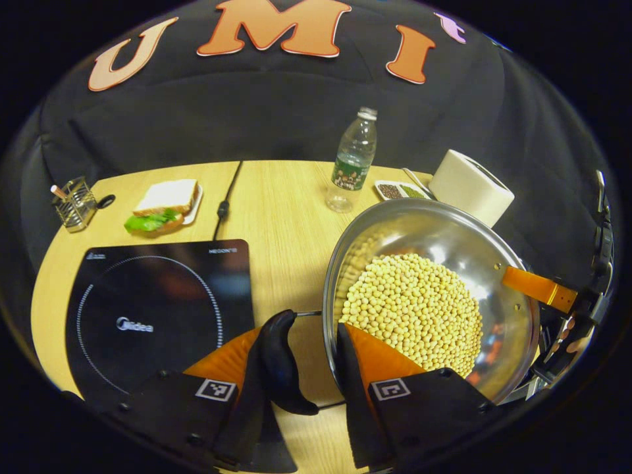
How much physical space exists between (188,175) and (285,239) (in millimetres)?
338

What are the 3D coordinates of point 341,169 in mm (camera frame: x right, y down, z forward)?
(46, -134, 349)

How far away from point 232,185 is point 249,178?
5.3 cm

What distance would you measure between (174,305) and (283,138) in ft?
1.806

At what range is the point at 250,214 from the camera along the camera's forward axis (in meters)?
0.366

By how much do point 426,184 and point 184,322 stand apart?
2.355ft

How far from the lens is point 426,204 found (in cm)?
21.8

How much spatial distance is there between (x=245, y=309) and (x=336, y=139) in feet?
1.933

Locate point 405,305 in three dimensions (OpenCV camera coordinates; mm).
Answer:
(92, 77, 189)

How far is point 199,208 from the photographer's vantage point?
1.148ft

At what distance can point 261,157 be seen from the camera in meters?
0.572

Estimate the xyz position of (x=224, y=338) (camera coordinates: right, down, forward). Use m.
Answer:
(-0.085, 0.109, 0.164)

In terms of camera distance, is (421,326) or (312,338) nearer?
(421,326)

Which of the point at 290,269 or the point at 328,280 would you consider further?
the point at 290,269

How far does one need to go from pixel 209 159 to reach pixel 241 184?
0.711 ft

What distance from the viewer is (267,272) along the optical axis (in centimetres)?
28.5

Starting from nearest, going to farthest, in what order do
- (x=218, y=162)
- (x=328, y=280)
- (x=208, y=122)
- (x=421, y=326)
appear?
1. (x=328, y=280)
2. (x=421, y=326)
3. (x=208, y=122)
4. (x=218, y=162)

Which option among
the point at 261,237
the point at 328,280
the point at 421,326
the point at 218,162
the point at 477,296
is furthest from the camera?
the point at 218,162

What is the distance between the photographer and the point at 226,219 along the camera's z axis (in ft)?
1.136

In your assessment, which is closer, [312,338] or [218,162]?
[312,338]

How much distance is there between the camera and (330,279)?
0.437 ft

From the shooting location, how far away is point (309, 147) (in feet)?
1.914

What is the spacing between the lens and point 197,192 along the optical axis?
1.190ft
